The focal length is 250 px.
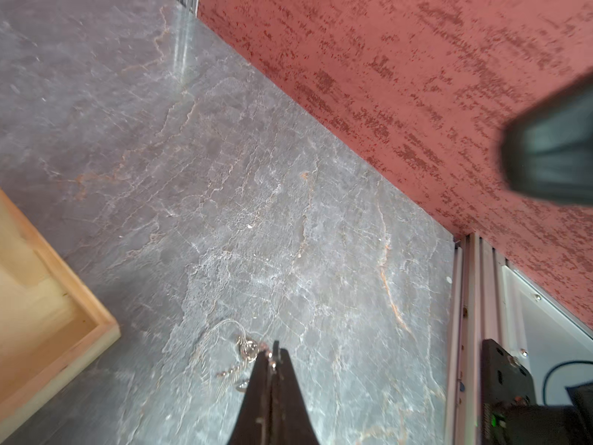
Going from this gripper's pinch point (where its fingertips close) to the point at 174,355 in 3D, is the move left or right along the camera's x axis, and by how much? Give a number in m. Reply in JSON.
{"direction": "left", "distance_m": 0.084}

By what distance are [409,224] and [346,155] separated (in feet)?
0.488

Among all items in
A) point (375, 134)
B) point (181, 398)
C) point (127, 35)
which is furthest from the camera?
point (375, 134)

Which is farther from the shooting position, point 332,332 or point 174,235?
point 332,332

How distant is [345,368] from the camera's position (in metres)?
0.246

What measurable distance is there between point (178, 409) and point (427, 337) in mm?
284

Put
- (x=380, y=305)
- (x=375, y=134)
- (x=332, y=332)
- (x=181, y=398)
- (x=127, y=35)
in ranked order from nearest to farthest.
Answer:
(x=181, y=398) < (x=332, y=332) < (x=380, y=305) < (x=127, y=35) < (x=375, y=134)

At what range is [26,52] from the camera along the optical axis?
0.246 metres

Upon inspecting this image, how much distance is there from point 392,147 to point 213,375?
0.463 metres

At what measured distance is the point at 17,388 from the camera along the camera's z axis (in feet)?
0.436

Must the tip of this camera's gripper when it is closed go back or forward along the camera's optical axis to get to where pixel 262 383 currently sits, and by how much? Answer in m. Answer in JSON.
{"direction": "back", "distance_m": 0.019}

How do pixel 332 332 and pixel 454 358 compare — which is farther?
pixel 454 358

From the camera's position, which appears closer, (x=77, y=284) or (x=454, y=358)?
(x=77, y=284)

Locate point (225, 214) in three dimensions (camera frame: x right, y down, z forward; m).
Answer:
(-0.079, -0.009, 0.267)

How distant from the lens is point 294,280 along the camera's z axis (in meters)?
0.268

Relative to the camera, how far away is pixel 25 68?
0.237 m

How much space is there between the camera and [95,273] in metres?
0.182

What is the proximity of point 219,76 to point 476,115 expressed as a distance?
40.8 centimetres

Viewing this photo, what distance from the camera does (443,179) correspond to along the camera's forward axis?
1.597 feet

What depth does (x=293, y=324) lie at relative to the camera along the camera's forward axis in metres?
0.243

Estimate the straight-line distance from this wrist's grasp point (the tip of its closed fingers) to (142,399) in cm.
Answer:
13.3

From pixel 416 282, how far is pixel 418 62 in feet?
1.037

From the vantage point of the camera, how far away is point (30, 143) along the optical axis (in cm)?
20.4

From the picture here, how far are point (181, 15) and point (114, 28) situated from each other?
0.142 m

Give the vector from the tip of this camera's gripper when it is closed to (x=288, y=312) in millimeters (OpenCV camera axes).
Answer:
(0, 33, 151)

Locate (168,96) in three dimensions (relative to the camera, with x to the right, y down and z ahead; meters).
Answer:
(-0.171, -0.157, 0.316)

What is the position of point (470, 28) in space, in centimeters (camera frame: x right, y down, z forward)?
(23.7, -25.0, 36.7)
